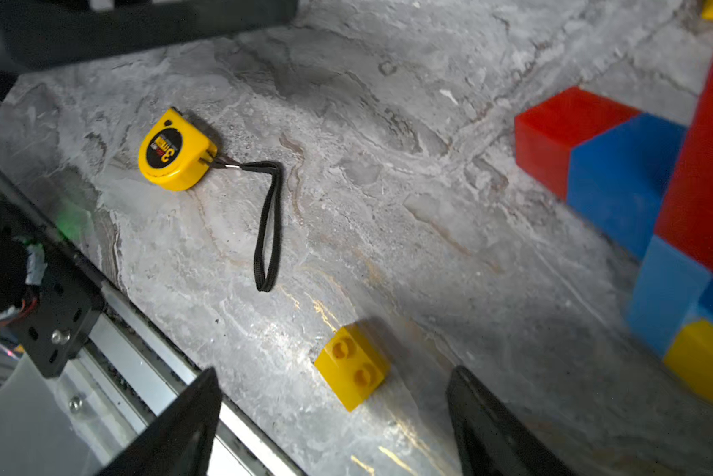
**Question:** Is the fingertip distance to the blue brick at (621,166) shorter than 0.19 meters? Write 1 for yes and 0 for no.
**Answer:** 1

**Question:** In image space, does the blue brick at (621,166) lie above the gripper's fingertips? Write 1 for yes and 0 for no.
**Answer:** 1

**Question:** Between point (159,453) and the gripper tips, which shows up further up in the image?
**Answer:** the gripper tips

